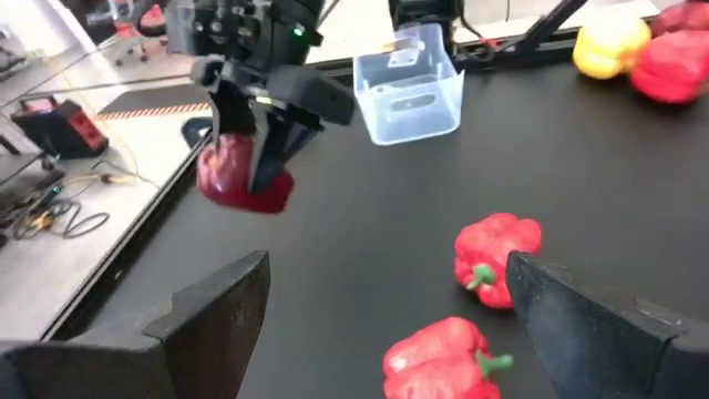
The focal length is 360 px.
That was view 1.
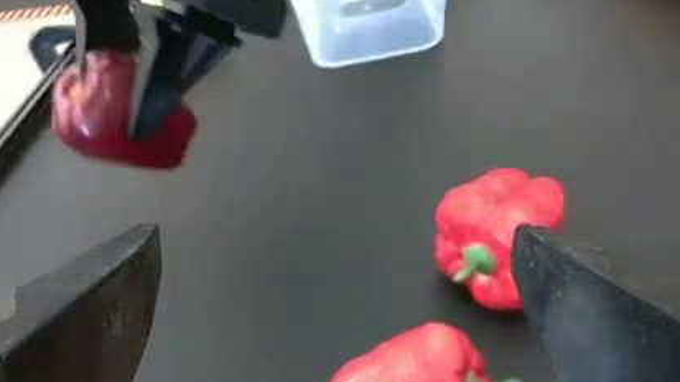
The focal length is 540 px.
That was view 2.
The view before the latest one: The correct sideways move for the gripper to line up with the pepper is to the right.
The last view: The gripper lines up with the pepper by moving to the right.
